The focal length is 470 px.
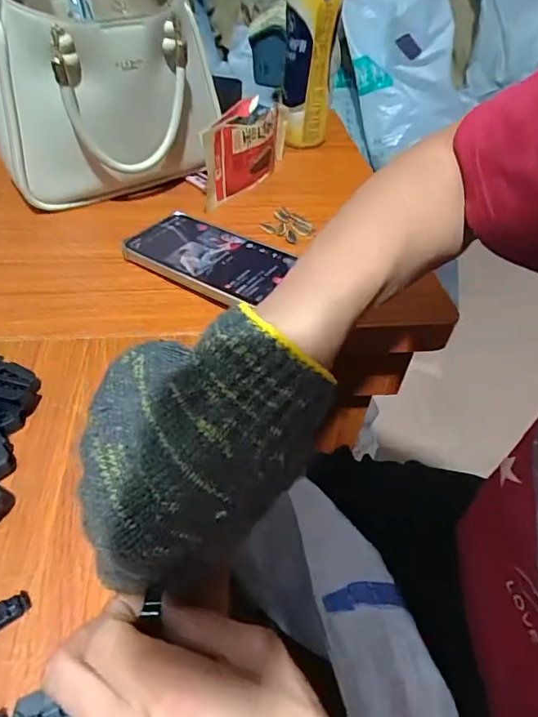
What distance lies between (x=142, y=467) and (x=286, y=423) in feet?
0.179

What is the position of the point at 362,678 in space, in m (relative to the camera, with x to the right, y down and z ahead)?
(0.051, 0.177, 0.266)

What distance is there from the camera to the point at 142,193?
49.9 centimetres

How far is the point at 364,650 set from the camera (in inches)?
10.89

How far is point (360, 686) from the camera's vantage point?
0.263m

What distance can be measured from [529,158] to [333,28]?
1.348 ft

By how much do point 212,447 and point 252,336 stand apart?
1.82 inches

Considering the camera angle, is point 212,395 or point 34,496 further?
point 34,496

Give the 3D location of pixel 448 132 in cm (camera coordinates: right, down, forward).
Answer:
(10.8, -13.6, 28.2)

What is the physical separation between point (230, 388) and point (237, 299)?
7.63 inches

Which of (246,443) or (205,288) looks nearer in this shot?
(246,443)

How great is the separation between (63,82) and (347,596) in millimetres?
442

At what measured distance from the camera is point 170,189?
516 millimetres

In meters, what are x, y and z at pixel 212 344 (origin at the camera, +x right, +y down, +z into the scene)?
(-0.024, -0.006, 0.192)

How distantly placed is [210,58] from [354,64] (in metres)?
0.533

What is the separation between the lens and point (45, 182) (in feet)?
1.455

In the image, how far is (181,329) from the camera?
14.19 inches

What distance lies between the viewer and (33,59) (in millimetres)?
365

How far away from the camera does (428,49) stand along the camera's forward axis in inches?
58.52

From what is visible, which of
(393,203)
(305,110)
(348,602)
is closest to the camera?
(393,203)

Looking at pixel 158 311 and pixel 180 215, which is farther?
pixel 180 215

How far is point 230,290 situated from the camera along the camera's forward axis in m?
0.367

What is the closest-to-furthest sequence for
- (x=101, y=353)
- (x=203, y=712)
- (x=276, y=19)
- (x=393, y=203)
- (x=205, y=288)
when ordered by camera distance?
1. (x=203, y=712)
2. (x=393, y=203)
3. (x=101, y=353)
4. (x=205, y=288)
5. (x=276, y=19)
